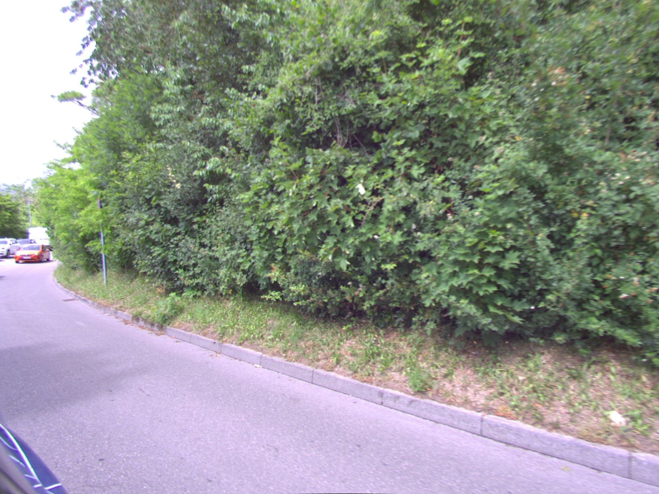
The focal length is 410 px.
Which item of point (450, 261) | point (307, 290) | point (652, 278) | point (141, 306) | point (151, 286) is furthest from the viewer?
point (151, 286)

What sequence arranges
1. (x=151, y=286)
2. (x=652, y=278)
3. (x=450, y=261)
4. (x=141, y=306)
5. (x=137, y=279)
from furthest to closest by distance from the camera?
(x=137, y=279) → (x=151, y=286) → (x=141, y=306) → (x=450, y=261) → (x=652, y=278)

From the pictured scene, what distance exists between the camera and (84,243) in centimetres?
1466

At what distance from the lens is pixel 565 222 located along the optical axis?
337 cm

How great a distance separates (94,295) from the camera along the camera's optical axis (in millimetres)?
11712

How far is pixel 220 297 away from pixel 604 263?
6358 millimetres

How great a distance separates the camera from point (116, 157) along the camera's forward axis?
10389 mm

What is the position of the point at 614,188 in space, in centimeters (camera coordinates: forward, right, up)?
(322, 230, 46)

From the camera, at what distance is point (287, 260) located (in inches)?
234

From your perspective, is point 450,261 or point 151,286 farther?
point 151,286

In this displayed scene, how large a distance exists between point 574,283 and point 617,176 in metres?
0.92

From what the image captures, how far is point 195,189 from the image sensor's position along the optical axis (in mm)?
7883

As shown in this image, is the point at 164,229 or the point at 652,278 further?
the point at 164,229

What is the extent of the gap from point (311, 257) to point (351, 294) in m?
0.78

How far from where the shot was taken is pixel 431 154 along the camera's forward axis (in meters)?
4.06

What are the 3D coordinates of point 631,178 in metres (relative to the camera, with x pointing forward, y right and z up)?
(3.22, 2.44, 0.54)

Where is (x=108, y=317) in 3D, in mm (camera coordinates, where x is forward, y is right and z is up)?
(9559, -5026, -1561)

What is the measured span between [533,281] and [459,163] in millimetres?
1582

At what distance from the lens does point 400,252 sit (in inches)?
170

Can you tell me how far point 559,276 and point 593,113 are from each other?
1308mm

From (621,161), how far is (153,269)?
32.9 feet

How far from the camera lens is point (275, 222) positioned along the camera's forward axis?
5.88 metres

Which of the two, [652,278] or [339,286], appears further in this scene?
[339,286]
